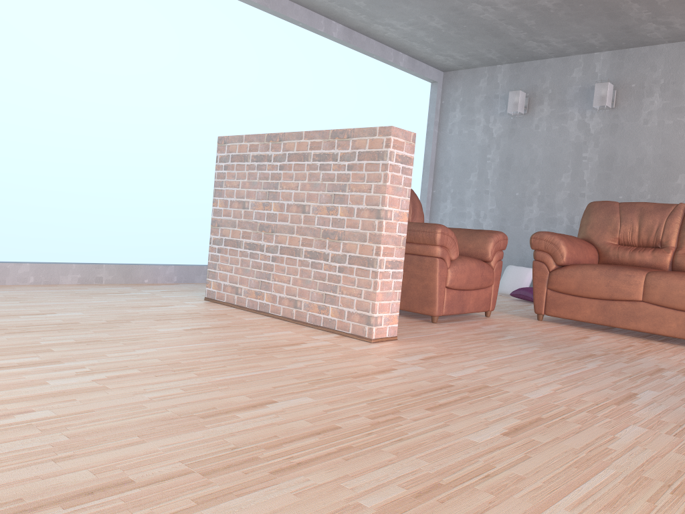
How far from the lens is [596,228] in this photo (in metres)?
4.75

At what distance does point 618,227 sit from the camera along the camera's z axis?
463 cm

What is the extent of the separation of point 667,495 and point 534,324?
2775 millimetres

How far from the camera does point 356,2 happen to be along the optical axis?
5.06 metres

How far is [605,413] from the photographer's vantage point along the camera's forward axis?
202 centimetres

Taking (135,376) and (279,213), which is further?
(279,213)

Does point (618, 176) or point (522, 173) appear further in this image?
point (522, 173)

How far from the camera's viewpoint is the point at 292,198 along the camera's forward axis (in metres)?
3.31

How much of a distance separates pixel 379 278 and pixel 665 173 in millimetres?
3779

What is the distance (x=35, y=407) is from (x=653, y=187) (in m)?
5.41

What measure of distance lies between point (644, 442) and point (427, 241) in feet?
6.71

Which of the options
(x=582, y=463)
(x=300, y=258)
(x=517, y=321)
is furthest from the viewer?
(x=517, y=321)

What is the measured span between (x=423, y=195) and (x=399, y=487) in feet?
19.4

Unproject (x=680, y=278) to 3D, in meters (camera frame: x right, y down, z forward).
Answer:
(2.11, 0.14, 3.71)

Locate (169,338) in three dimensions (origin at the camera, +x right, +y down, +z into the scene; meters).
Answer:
(-0.76, 0.36, 2.59)

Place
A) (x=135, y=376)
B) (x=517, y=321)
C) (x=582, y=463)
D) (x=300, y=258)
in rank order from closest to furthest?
(x=582, y=463)
(x=135, y=376)
(x=300, y=258)
(x=517, y=321)

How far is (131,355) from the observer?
2.23 metres

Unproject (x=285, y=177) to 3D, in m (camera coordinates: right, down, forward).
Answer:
(-0.32, -0.45, 3.35)

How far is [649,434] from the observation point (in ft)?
6.00

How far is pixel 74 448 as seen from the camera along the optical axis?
1.34m

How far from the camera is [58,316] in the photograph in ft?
9.40

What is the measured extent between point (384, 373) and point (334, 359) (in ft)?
0.87
